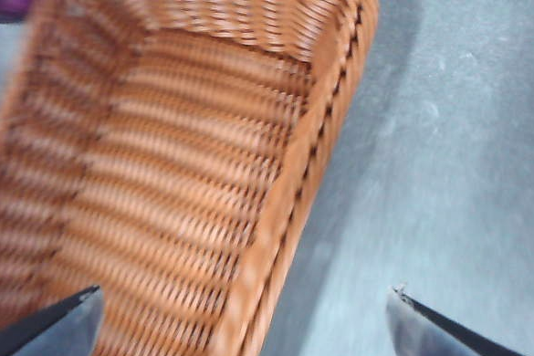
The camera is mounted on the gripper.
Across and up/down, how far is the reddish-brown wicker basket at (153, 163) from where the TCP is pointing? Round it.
left: 7 cm / up: 1 cm
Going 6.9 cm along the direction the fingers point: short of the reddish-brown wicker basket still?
yes
